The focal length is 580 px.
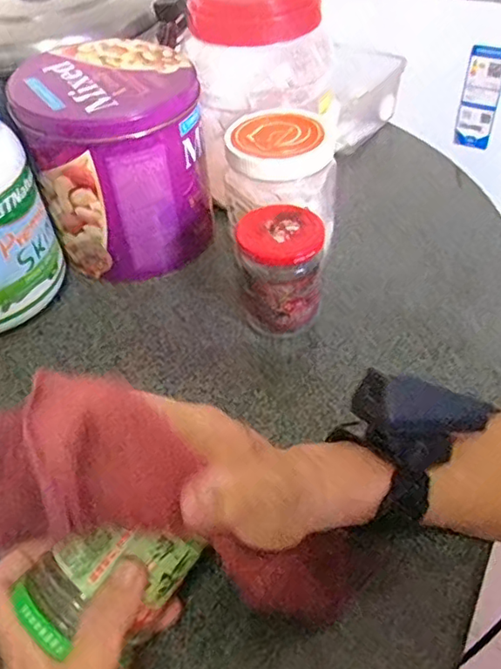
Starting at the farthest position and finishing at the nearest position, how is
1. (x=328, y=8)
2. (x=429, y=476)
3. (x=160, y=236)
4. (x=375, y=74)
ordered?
(x=328, y=8)
(x=375, y=74)
(x=160, y=236)
(x=429, y=476)

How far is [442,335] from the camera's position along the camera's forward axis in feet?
1.538

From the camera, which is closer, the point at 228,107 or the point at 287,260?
the point at 287,260

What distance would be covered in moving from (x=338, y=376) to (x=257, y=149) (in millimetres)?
185

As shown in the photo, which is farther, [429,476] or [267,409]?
[267,409]

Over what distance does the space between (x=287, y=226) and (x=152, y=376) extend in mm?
157

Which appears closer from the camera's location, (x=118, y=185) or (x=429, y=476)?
(x=429, y=476)

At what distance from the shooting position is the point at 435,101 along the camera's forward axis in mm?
1128

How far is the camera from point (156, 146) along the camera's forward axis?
0.454 m

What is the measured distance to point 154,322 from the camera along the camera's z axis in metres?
0.498

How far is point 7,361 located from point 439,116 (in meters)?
0.990

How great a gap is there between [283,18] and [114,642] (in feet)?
1.549

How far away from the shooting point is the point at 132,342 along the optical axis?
1.591ft

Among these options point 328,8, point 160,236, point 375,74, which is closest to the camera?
point 160,236

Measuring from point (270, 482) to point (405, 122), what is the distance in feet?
3.701

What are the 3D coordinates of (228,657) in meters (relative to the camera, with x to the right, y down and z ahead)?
(-0.012, 0.173, 0.315)

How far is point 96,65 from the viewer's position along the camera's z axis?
478 millimetres

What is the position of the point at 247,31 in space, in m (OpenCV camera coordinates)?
(-0.002, -0.258, 0.493)

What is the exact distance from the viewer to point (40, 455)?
216 mm

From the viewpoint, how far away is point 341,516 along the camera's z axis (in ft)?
0.976

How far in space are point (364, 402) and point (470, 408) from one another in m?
0.057

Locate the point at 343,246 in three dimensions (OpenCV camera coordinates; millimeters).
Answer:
(88, -84, 552)

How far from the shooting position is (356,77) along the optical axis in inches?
26.25
